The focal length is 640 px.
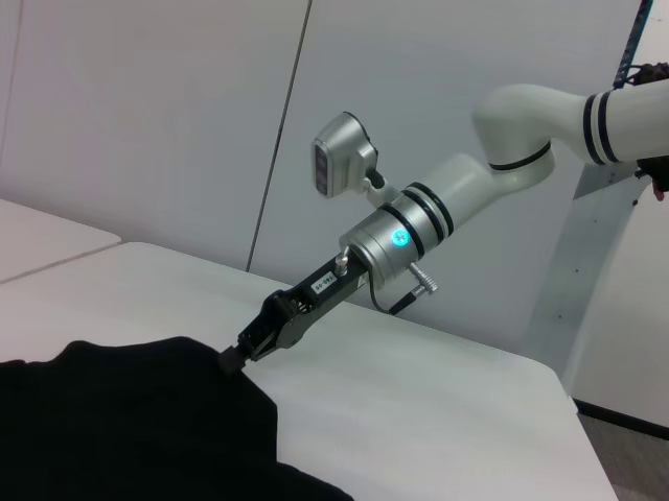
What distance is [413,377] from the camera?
0.64 meters

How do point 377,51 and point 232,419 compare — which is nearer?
point 232,419

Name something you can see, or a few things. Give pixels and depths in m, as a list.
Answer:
- shirt (186, 423): 0.430 m

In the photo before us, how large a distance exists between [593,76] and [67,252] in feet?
2.14

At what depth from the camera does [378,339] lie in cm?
72.6

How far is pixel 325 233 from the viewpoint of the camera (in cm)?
84.6

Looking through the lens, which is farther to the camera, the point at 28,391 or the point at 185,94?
the point at 185,94

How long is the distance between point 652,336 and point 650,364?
3.91 inches

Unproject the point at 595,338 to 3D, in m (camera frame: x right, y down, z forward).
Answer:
(0.864, 0.275, 2.073)

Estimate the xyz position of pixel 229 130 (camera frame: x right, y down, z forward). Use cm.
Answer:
(-12.8, -16.1, 83.5)

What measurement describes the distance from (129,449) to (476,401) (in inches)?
13.98

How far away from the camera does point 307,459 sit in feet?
1.47

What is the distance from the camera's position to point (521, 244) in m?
0.81

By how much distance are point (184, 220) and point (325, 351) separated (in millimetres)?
324

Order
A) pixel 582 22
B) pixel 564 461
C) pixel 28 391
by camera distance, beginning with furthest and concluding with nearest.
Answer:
pixel 582 22 > pixel 564 461 > pixel 28 391

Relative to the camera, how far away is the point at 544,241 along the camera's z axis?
2.661 ft

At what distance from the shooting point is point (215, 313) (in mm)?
674

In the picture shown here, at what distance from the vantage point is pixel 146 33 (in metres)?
0.82
